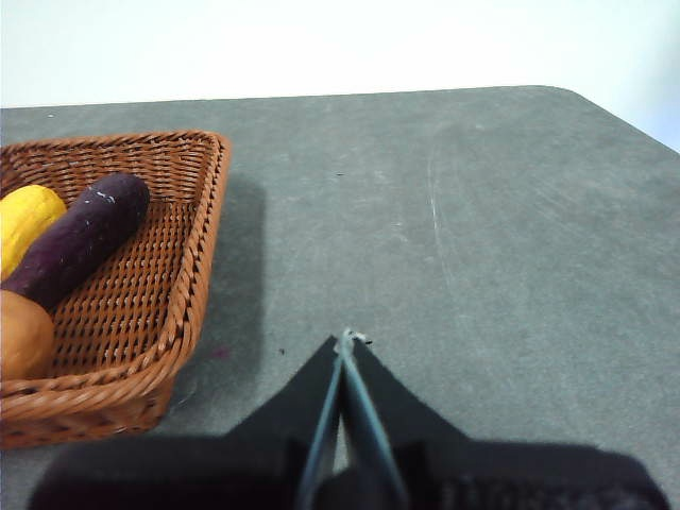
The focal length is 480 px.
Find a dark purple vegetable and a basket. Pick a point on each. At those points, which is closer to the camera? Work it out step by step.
Dark purple vegetable: at (107, 213), depth ≈ 32.7 cm
Basket: at (129, 324), depth ≈ 28.8 cm
Compare the depths: 28.8 < 32.7
Answer: basket
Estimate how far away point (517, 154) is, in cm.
52.4
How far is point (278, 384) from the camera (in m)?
0.265
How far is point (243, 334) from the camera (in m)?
0.296
